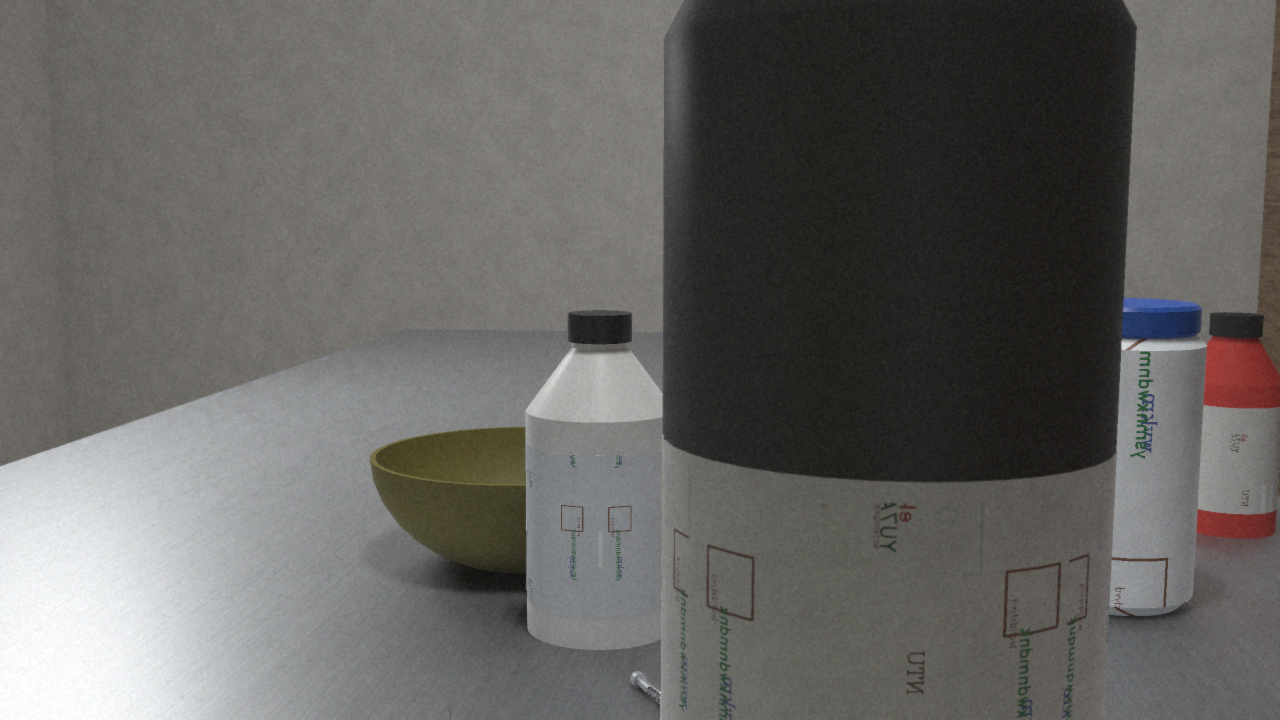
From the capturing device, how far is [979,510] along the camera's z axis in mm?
217

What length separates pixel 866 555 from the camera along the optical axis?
0.218 m

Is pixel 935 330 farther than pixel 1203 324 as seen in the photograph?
No

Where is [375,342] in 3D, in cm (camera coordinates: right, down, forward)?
(-37.5, -2.5, 184.0)

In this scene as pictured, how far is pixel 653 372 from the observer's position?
60.12 inches

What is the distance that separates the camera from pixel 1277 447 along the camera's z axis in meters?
0.782

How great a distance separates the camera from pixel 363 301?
3.426 meters

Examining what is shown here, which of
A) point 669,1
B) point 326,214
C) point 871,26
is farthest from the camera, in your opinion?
point 326,214

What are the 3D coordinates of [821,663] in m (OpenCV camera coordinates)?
(0.031, 0.052, 0.223)

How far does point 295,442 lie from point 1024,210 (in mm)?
942

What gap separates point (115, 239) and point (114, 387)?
427mm

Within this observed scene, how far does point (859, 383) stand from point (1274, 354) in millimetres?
2694

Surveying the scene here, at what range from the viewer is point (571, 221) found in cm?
319.6

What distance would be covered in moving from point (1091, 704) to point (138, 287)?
12.340 feet

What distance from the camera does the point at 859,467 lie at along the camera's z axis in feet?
0.712

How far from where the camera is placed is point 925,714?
221 millimetres

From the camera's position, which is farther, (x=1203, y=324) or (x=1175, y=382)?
(x=1203, y=324)
